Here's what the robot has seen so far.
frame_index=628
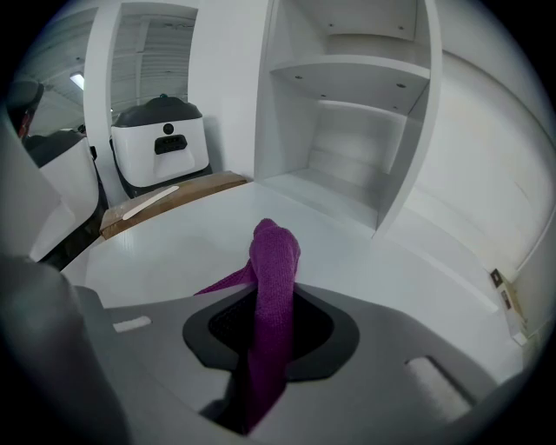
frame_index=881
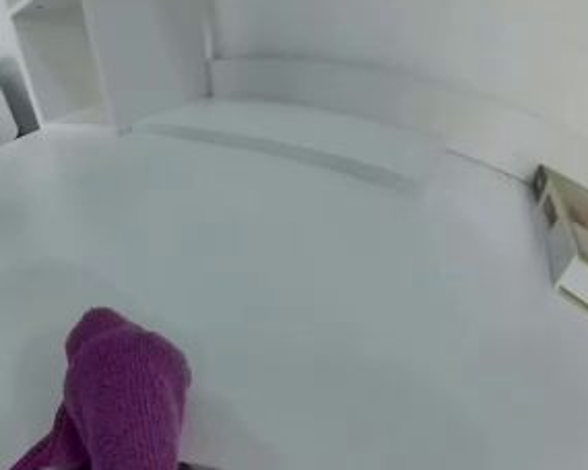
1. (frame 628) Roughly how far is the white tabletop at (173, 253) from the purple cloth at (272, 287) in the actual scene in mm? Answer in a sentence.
In the real scene, the white tabletop at (173, 253) and the purple cloth at (272, 287) are separated by 132 millimetres, point to point.
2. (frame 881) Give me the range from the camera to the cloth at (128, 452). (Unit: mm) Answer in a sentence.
Seen from the camera, the cloth at (128, 452) lies at a depth of 59 millimetres.
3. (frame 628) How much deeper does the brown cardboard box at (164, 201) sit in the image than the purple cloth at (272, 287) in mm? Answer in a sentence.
The depth of the brown cardboard box at (164, 201) minus the depth of the purple cloth at (272, 287) comes out to 288 millimetres.
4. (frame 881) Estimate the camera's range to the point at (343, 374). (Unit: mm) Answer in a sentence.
From where the picture was taken, the point at (343, 374) is about 146 millimetres away.
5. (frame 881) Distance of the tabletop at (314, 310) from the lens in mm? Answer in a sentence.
The tabletop at (314, 310) is at a depth of 178 millimetres.
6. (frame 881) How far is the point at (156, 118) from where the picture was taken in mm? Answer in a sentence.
The point at (156, 118) sits 456 millimetres from the camera.
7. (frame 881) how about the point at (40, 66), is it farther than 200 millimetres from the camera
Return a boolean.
True
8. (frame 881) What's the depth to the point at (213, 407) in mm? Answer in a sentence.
Relative to the camera, the point at (213, 407) sits at a depth of 117 millimetres.
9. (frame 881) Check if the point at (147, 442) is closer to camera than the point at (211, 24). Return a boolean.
True
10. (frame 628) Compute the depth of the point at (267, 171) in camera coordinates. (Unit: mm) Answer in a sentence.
Relative to the camera, the point at (267, 171) sits at a depth of 301 millimetres.
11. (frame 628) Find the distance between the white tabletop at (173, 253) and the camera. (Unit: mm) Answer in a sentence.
The z-distance from the camera to the white tabletop at (173, 253) is 132 millimetres.
